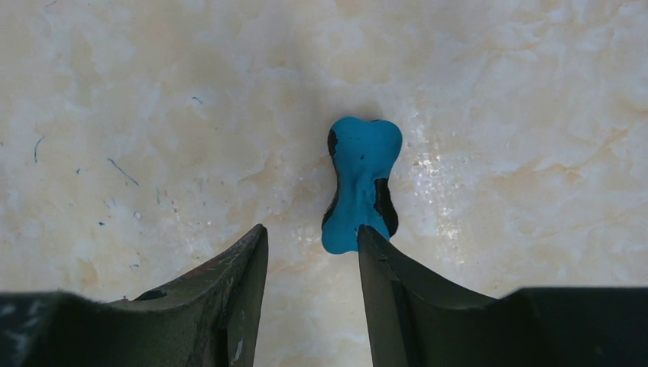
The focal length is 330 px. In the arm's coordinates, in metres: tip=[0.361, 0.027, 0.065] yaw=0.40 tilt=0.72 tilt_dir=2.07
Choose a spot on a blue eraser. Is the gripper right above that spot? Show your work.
Blue eraser: at (361, 183)
Where the gripper would land: (323, 209)
Error right in the picture ≈ 0.020 m
Error up in the picture ≈ 0.017 m
Picture right, in the arm's axes = (cos(yaw), sin(yaw)) = (cos(0.40), sin(0.40)) = (0.921, 0.389)
Picture up, in the arm's axes = (-sin(yaw), cos(yaw)) = (-0.389, 0.921)
Move = error right × picture right + error up × picture up = 0.020 × (0.921, 0.389) + 0.017 × (-0.389, 0.921) = (0.012, 0.023) m
Goal = tip + move = (0.361, 0.027) + (0.012, 0.023) = (0.373, 0.050) m
Length of the move = √(0.012² + 0.023²) = 0.026 m
Lined up (within 0.02 m)? 0.026 ≥ 0.02, so no
